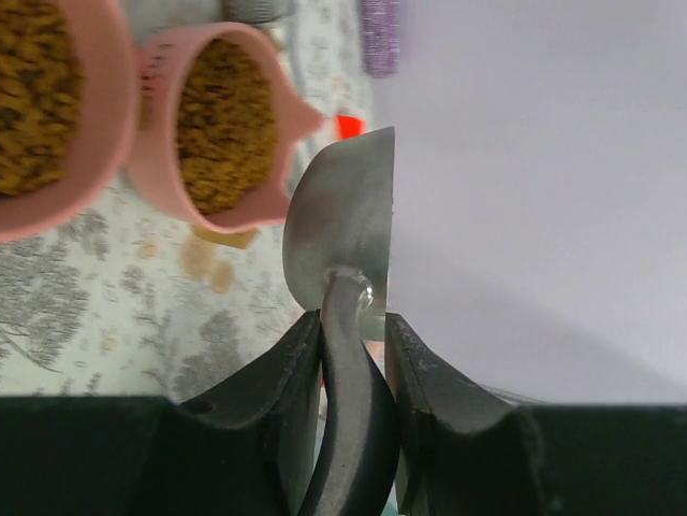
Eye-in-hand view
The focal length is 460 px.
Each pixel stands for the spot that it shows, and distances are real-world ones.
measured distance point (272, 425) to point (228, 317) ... 36.5 centimetres
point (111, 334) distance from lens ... 29.9 centimetres
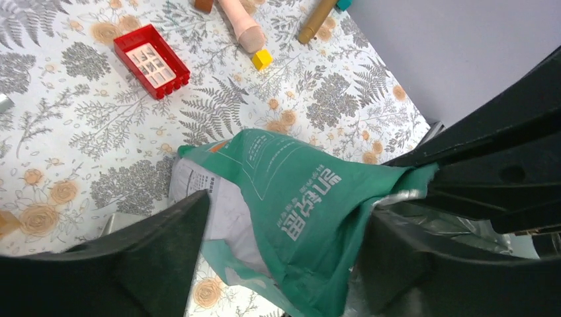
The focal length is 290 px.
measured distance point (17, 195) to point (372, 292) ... 43.7 centimetres
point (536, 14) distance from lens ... 50.9 centimetres
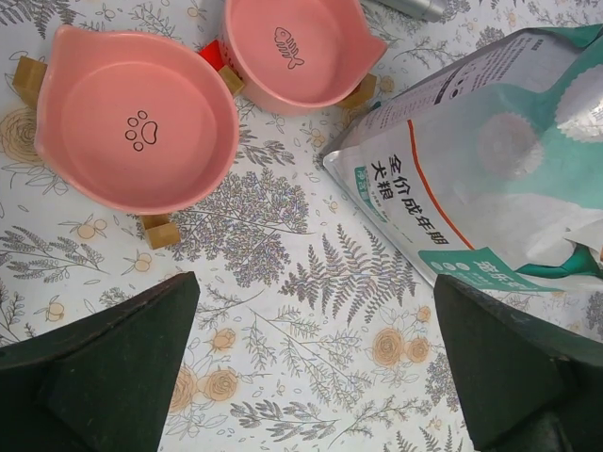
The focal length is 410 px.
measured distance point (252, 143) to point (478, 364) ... 29.9 centimetres
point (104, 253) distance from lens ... 31.8 centimetres
